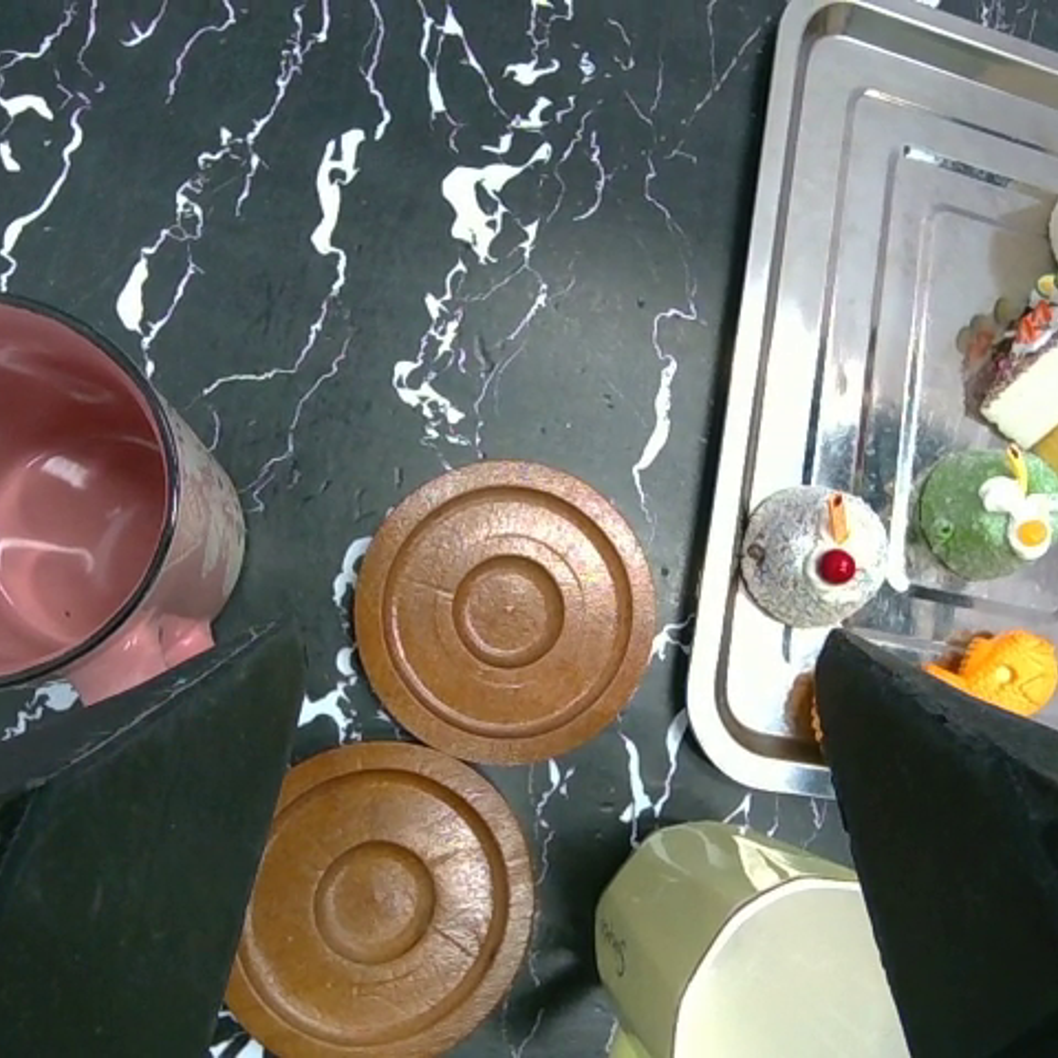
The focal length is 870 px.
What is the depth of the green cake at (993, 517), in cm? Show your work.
True span ≈ 5.1 cm
Endpoints: (986, 451), (1000, 576)
Span in pixels = √((1000 - 986)² + (576 - 451)²) = 126 px
Depth = focal length · true span / span in pixels = 870 · 5.1 / 126 = 35.2 cm
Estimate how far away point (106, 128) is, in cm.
30.9
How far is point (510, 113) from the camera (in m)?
0.345
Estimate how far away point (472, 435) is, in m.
0.326
